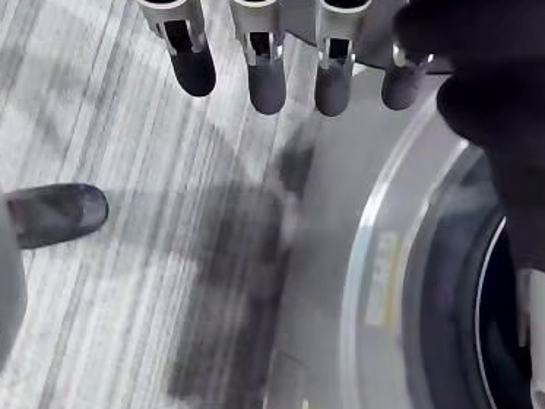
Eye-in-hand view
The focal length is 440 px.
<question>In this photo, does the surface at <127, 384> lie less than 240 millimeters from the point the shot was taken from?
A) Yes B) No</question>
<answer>B</answer>
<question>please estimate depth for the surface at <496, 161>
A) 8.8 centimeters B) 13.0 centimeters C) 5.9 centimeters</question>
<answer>C</answer>
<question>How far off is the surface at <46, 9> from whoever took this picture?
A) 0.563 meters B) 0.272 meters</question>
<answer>A</answer>
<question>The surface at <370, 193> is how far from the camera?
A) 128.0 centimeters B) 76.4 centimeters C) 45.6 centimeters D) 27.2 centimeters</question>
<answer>C</answer>
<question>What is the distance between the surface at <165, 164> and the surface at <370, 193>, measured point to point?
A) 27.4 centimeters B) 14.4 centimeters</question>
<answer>A</answer>
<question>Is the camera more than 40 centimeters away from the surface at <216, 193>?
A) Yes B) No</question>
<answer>A</answer>
